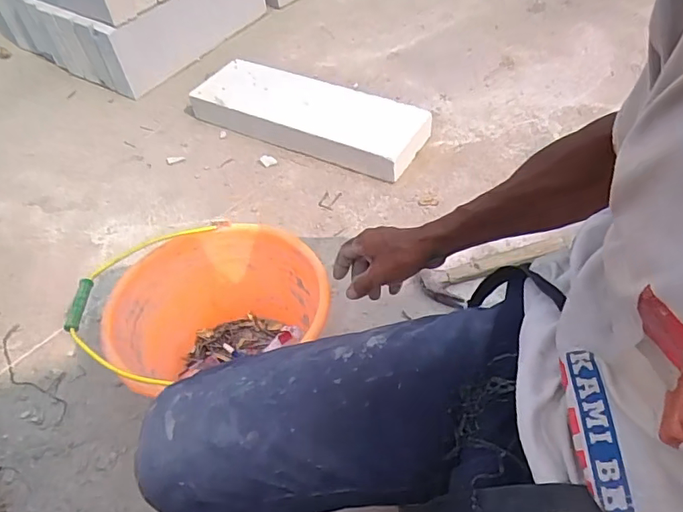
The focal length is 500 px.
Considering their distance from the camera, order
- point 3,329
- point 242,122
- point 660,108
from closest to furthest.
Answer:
1. point 660,108
2. point 3,329
3. point 242,122

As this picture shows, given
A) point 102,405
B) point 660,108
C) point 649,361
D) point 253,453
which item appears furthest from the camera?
point 102,405

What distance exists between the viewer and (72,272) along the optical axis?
104.5 cm

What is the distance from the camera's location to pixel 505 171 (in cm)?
110.3

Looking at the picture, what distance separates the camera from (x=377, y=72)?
1.368m

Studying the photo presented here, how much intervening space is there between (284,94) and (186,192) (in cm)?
34.2

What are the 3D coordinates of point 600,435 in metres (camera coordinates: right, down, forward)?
(0.176, 0.122, 0.335)

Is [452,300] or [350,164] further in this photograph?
[350,164]

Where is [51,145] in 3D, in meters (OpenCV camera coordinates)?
(-0.748, -0.286, 1.339)

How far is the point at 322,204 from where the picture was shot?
1094 mm

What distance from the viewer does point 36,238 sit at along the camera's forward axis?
1.110m

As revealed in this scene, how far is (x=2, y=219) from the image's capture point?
1156 millimetres

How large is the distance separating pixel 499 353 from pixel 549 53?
1.155 m

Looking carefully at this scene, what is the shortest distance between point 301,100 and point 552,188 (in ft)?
2.924

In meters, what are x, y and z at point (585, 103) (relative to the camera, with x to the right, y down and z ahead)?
(0.591, -0.369, 1.196)

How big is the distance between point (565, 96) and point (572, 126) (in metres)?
0.101

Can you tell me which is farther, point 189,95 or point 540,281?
point 189,95

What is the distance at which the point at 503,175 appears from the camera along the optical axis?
109.6 cm

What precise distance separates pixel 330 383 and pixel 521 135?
2.996ft

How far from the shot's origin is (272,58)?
1702 millimetres

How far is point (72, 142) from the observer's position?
4.457 feet

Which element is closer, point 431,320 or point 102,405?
point 431,320

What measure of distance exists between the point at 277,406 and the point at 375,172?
0.766m
